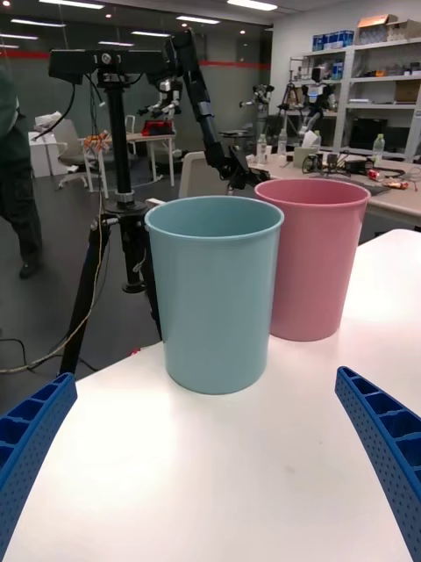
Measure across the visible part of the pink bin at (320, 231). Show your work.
Real size ≈ 26.5 cm
Edges: (312, 179), (312, 340)
Apparent size = 340 − 179 = 161 px
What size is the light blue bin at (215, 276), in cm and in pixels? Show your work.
Real size ≈ 26.7 cm
Edges: (214, 197), (214, 393)
Apparent size = 393 − 197 = 196 px
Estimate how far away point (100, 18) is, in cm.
628.3
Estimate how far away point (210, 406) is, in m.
0.440
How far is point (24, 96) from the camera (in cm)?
592.7
